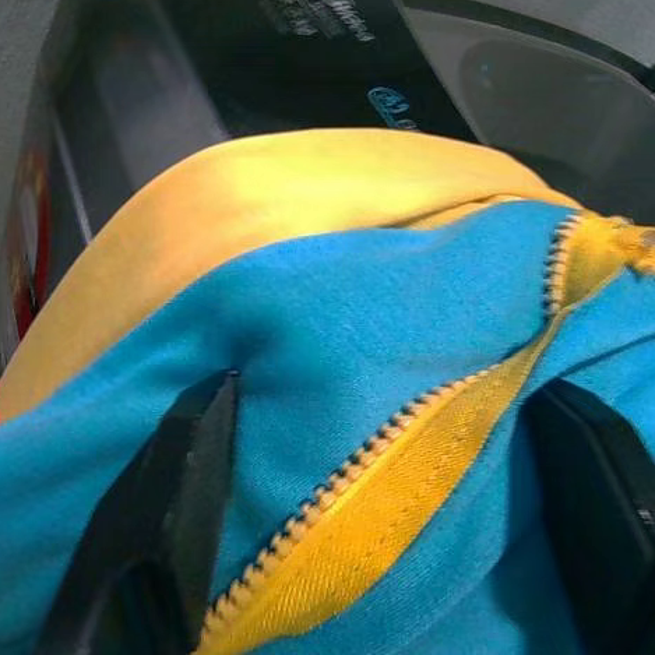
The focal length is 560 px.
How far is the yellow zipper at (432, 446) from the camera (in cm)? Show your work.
Real size ≈ 1.5 cm
Edge pixels: (397, 413), (462, 475)
Apparent size = √((462 − 397)² + (475 − 413)²) = 90 px
Depth = focal length × real size ÷ apparent size = 560 × 1.5 ÷ 90 = 9.3 cm
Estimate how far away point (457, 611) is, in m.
0.092
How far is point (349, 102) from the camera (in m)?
0.175
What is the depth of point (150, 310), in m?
0.125
